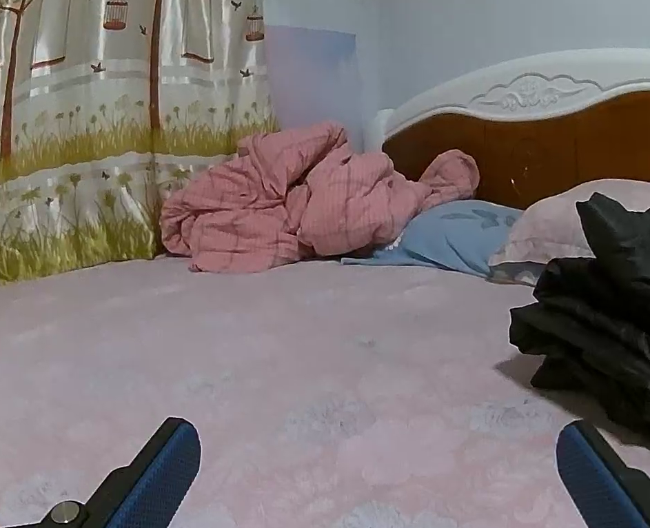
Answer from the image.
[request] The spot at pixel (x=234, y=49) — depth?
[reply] Close to 1304 millimetres.
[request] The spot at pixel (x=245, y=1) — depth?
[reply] Close to 1291 millimetres.
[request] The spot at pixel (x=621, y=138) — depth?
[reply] Close to 777 millimetres.
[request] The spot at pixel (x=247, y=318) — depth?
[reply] Close to 609 millimetres.
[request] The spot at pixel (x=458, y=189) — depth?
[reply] Close to 1059 millimetres.
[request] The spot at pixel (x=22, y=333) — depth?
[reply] Close to 583 millimetres.
